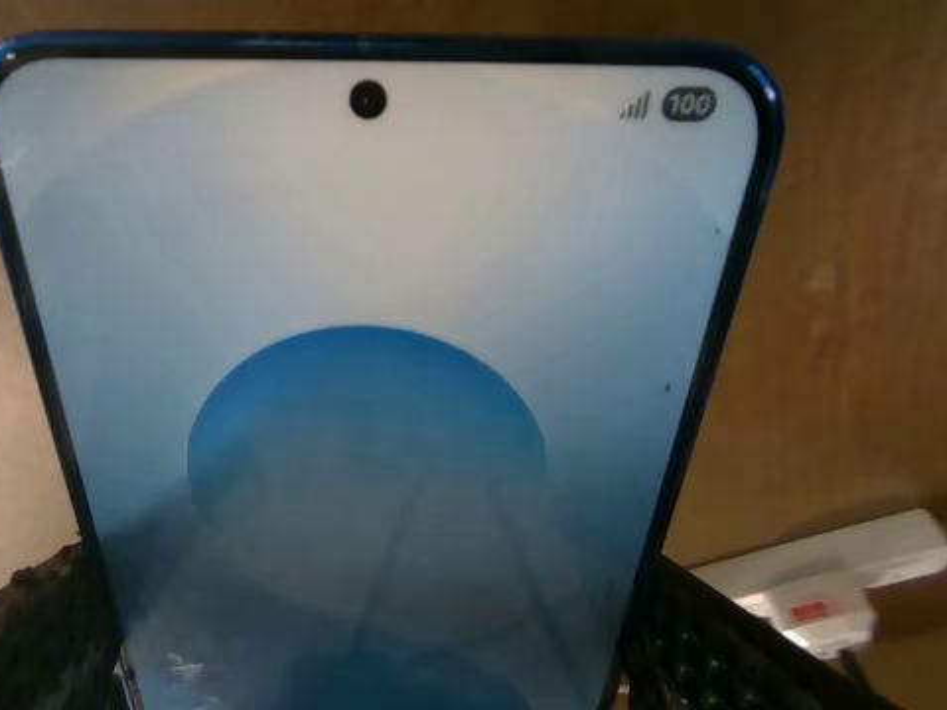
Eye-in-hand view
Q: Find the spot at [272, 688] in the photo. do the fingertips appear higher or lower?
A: higher
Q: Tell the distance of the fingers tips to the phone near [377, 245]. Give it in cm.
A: approx. 5 cm
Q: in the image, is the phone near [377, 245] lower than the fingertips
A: no
